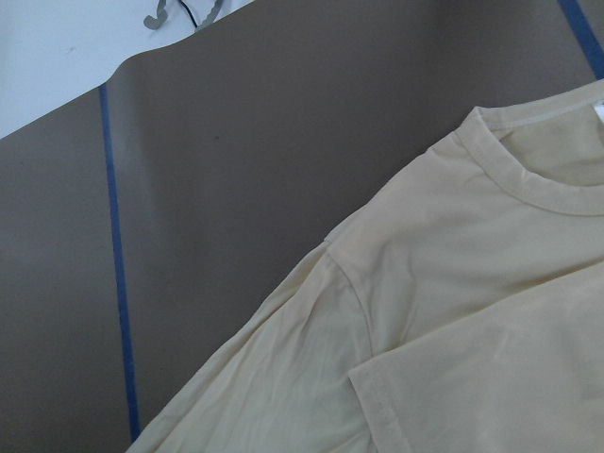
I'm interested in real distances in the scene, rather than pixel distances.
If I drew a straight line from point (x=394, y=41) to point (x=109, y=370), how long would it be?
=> 359 mm.
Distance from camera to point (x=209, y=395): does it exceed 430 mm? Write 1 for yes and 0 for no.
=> 0
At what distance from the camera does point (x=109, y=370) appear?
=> 375 mm.
